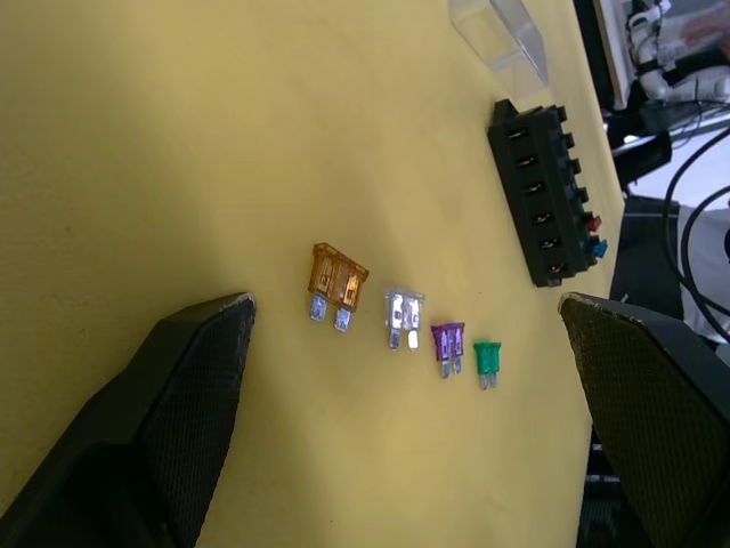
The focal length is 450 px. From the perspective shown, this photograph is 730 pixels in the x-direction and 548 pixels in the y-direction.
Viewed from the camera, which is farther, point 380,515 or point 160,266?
point 380,515

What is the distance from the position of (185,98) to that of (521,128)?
0.188 m

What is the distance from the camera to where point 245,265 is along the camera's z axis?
0.099 meters

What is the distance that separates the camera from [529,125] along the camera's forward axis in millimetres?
229

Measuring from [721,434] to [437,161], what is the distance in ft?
0.473

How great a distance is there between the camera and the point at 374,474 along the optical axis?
118 mm

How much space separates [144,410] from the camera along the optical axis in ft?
0.190

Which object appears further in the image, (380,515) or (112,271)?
(380,515)

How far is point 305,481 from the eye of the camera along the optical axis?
3.92 inches

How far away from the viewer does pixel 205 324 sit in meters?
0.072

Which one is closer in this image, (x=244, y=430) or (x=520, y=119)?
(x=244, y=430)

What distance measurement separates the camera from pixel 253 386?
0.095 m

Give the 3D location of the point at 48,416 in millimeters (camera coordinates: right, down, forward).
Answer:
(-48, 22, 68)

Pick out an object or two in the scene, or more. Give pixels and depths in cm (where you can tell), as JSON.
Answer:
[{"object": "clear cover", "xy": [502, 40]}, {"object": "small fuses", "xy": [392, 320], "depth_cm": 13.6}]

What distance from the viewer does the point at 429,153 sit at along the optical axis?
0.179 metres

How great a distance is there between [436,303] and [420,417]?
0.041 m

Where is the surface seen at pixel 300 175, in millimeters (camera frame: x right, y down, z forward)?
(-16, -25, 116)
